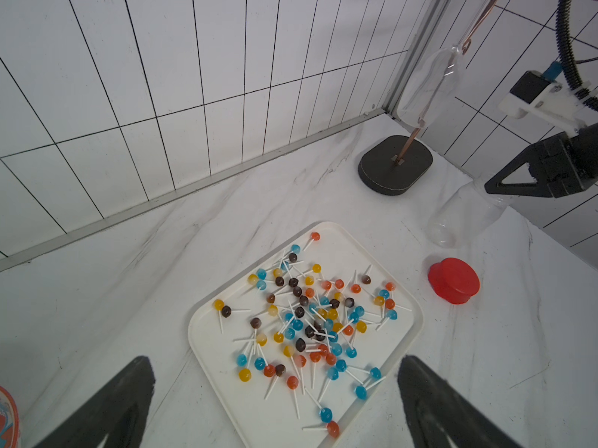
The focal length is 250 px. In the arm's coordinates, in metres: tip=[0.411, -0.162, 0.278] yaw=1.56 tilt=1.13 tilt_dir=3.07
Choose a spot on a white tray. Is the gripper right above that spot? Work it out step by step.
White tray: pixel (266, 423)
Going straight down, the gripper lands at: (243, 412)
Error right in the picture: about 0.027 m
Error up in the picture: about -0.010 m
Picture right, in the arm's axes = (cos(yaw), sin(yaw)) = (cos(1.56), sin(1.56)) = (0.011, 1.000)
Picture up, in the arm's axes = (-sin(yaw), cos(yaw)) = (-1.000, 0.011)
Move = error right * picture right + error up * picture up = 0.027 * (0.011, 1.000) + (-0.010) * (-1.000, 0.011) = (0.010, 0.027) m
Goal = tip + move = (0.411, -0.162) + (0.010, 0.027) = (0.421, -0.135) m
Distance to move = sqrt(0.010^2 + 0.027^2) = 0.029 m
Lined up (within 0.02 m)? 0.029 >= 0.02, so no
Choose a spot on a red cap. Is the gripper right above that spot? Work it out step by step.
Red cap: pixel (453, 279)
Going straight down, the gripper lands at: (243, 412)
Error right in the picture: about 0.323 m
Error up in the picture: about 0.166 m
Picture right, in the arm's axes = (cos(yaw), sin(yaw)) = (cos(1.56), sin(1.56)) = (0.011, 1.000)
Picture up, in the arm's axes = (-sin(yaw), cos(yaw)) = (-1.000, 0.011)
Move = error right * picture right + error up * picture up = 0.323 * (0.011, 1.000) + 0.166 * (-1.000, 0.011) = (-0.162, 0.325) m
Goal = tip + move = (0.411, -0.162) + (-0.162, 0.325) = (0.249, 0.163) m
Distance to move = sqrt((-0.162)^2 + 0.325^2) = 0.363 m
Lined up (within 0.02 m)? 0.363 >= 0.02, so no
